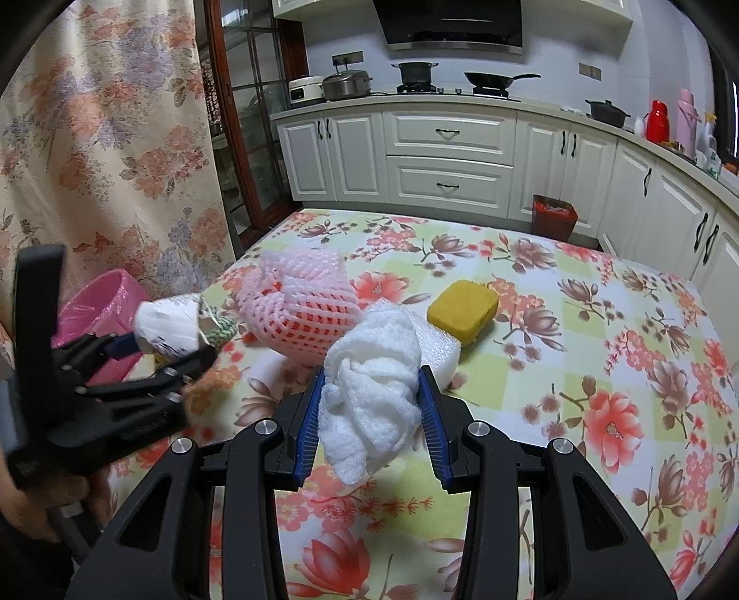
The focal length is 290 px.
range to the red basket @ [552, 216] ... 1160 mm.
the white cabinets @ [448, 153] depth estimate ... 1366 mm.
depth reading for the floral tablecloth @ [600, 369] ... 208 mm.
relative depth the yellow sponge @ [464, 309] wrt the white foam block @ [443, 356] ... 52 mm.
pixel [550, 397] camera range ... 201 mm.
viewer distance to pixel [562, 104] ... 1198 mm.
camera depth of pixel [424, 262] ... 360 mm.
estimated 3D distance, the floral tablecloth @ [600, 369] to the white foam block @ [443, 356] ... 178 mm.
